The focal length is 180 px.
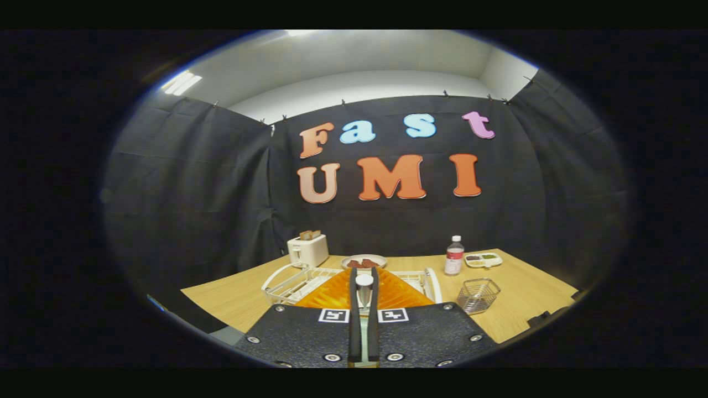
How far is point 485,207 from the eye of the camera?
0.753 metres

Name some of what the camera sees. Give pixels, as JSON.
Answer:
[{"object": "worktop", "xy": [530, 288]}, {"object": "white dish rack", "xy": [287, 285]}]

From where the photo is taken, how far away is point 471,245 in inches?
30.09

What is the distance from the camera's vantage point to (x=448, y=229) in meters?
0.804

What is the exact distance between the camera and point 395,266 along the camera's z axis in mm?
744

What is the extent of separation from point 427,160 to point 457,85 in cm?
94.4

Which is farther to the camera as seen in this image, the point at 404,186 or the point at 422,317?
the point at 404,186

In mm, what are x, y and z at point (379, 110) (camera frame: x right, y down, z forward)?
(133, -644, 922)

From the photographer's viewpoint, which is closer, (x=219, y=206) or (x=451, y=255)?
(x=451, y=255)

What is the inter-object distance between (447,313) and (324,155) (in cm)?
104.3

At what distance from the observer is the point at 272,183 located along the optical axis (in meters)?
1.070

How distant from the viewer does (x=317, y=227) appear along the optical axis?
99.0cm

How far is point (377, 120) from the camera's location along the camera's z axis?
92.3 centimetres

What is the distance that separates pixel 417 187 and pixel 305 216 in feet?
2.120

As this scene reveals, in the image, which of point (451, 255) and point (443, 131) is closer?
point (451, 255)

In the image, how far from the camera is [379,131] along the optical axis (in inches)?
36.12

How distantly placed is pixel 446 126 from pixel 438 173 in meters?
0.321

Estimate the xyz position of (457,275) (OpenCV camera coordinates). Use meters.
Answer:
(0.368, 0.292, 0.548)
